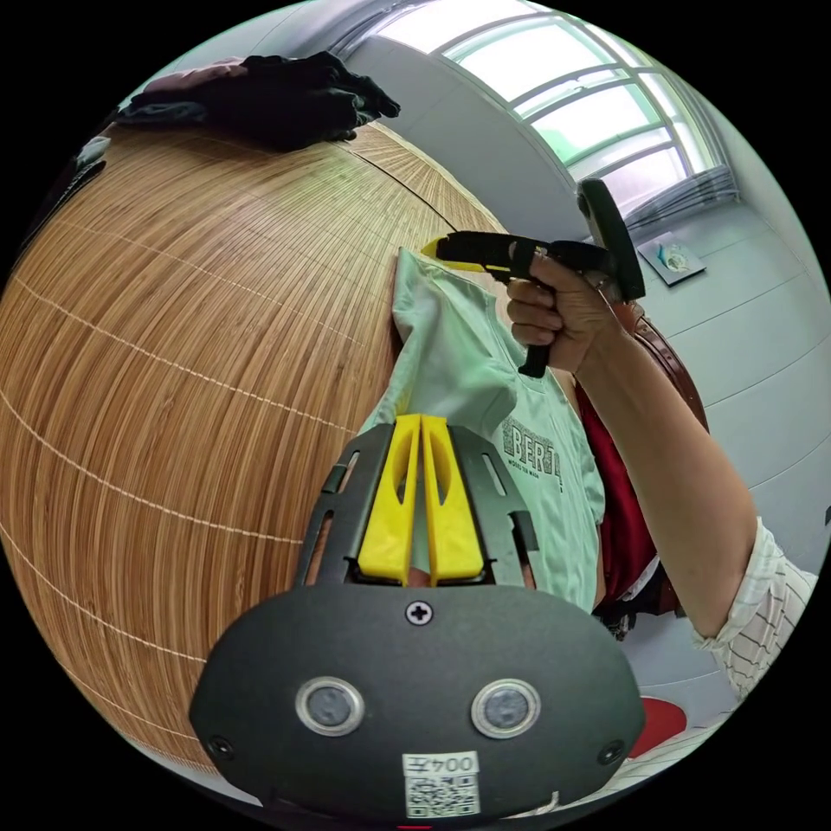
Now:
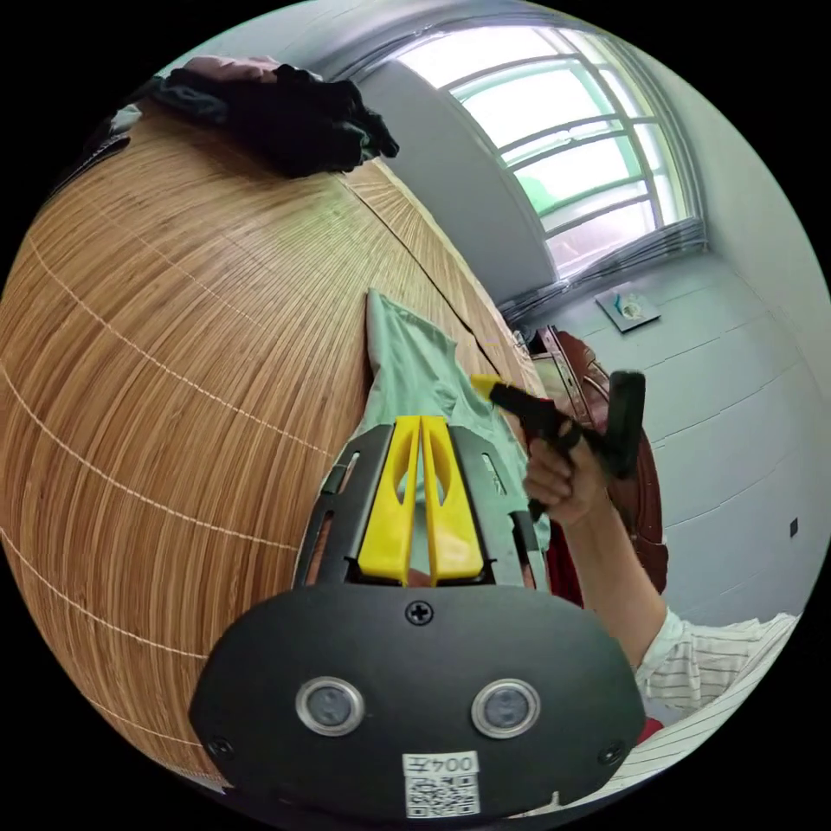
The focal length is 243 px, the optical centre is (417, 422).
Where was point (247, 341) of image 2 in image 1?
[245, 312]
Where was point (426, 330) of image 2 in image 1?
[459, 285]
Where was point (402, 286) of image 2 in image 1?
[427, 240]
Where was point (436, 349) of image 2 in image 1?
[473, 305]
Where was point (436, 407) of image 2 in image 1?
[478, 368]
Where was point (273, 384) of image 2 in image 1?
[278, 355]
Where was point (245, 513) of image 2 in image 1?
[248, 504]
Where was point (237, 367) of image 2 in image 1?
[234, 342]
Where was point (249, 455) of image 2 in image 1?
[251, 438]
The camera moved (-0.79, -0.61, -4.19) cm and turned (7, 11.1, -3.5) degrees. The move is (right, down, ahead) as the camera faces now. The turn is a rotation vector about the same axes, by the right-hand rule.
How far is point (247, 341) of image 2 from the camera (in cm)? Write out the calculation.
In image 1: (245, 312)
Lens distortion: too large to triangulate
Depth ≈ 17.0 cm
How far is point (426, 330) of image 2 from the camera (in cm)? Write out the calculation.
In image 1: (459, 285)
Lens distortion: too large to triangulate
Depth ≈ 42.9 cm
